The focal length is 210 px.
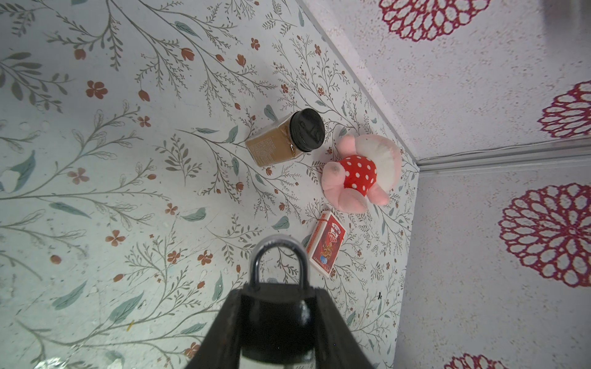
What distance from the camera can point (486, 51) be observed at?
38.4 centimetres

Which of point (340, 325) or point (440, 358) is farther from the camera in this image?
point (440, 358)

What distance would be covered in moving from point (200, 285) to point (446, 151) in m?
0.74

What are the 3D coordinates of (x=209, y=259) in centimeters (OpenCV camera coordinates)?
(-8.5, 8.9, 25.5)

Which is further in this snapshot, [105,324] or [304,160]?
[304,160]

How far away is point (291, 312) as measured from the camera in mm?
80

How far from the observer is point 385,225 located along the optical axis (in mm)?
512

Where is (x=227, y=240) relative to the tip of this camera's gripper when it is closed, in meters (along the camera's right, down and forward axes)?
(-0.065, 0.020, 0.175)

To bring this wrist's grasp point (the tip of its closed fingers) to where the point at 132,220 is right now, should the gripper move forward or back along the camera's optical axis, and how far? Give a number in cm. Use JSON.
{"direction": "forward", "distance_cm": 11.8}

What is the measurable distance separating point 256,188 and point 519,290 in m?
0.60

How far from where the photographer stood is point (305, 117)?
220mm

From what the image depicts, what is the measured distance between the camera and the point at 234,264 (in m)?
0.27

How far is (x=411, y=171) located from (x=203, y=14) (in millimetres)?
636

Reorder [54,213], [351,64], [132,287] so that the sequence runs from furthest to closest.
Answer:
1. [351,64]
2. [132,287]
3. [54,213]

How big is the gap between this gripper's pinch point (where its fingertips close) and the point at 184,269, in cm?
18.4

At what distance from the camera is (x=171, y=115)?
0.785 ft

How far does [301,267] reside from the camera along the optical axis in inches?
3.64

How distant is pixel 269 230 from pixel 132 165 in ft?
0.61

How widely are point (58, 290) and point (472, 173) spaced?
2.839 ft

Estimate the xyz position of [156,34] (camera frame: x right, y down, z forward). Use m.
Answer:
(-0.138, -0.158, 0.235)

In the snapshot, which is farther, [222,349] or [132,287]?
[132,287]

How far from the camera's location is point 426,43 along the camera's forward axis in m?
0.41

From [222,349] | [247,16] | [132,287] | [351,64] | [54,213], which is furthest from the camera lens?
[351,64]

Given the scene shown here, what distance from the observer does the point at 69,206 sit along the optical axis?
185 mm

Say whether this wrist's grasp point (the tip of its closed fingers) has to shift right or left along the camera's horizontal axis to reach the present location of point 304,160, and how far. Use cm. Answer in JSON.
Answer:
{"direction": "right", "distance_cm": 4.7}

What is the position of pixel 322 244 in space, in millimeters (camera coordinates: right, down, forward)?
(75, 98, 347)

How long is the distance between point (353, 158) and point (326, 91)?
13.9 centimetres
